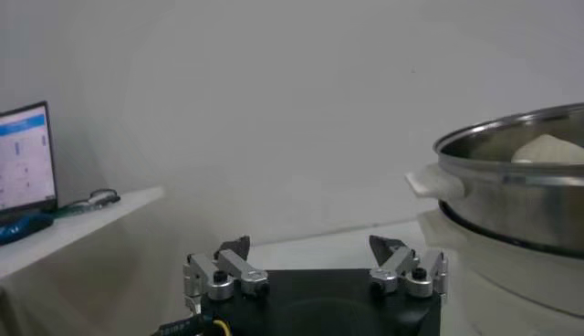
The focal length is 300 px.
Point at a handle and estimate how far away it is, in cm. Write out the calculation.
Pixel: (432, 183)
Opposite edges: (408, 182), (462, 182)
Apparent span = 462 - 408 = 54 px
True span: about 5.8 cm
Distance = focal length * true span / apparent span = 300 * 5.8 / 54 = 32.2 cm
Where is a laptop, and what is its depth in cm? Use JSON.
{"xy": [27, 164], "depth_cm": 69.9}
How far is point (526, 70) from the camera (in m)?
0.58
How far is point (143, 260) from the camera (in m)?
0.82
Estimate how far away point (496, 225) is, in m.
0.27
